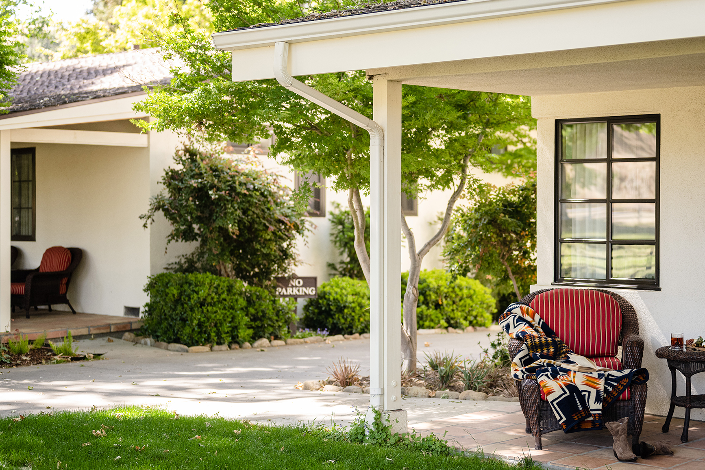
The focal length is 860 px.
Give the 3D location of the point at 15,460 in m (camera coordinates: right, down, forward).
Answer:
(-2.02, 1.35, 5.29)

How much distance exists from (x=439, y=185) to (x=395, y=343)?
3.23 metres

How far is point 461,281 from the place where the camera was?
48.0 feet

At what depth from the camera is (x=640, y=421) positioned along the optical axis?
5.67 meters

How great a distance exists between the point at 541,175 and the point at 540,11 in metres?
3.12

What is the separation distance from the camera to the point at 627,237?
7.18 metres

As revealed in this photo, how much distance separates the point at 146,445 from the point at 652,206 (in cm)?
436

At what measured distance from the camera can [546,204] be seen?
7.57m

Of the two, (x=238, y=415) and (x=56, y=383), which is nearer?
(x=238, y=415)

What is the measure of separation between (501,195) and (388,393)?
20.7 feet

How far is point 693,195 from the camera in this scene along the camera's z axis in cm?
677

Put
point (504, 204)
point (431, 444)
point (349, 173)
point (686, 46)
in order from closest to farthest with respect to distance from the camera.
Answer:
point (686, 46) → point (431, 444) → point (349, 173) → point (504, 204)

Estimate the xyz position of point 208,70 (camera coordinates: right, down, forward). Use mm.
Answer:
(-1384, -1587, 8352)

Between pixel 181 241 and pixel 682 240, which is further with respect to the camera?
pixel 181 241

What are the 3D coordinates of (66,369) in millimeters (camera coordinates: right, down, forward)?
(-3101, 1456, 9526)

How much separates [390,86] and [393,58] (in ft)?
2.38

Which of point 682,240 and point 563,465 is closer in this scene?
point 563,465

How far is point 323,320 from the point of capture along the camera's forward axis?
520 inches

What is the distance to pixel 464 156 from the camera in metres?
8.68

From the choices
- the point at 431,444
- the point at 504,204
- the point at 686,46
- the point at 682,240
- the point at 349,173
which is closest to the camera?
the point at 686,46

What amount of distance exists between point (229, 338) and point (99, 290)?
2.65 m

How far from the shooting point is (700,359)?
233 inches

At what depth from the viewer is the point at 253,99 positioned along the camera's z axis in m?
7.92
